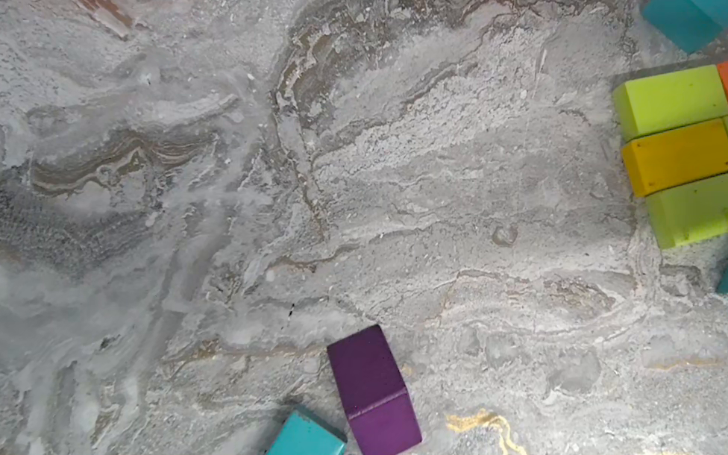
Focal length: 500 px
the spot at pixel column 578, row 85 camera range	27.8 cm
the spot at pixel column 604, row 365 camera range	25.3 cm
the spot at pixel column 472, row 4 camera range	28.6 cm
the spot at pixel column 329, row 403 camera range	25.1 cm
the spot at pixel column 128, row 96 camera range	27.4 cm
